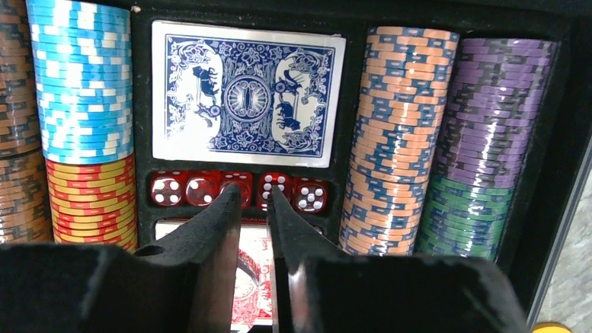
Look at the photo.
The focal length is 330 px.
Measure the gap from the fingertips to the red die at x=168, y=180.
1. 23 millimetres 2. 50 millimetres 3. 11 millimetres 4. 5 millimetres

2

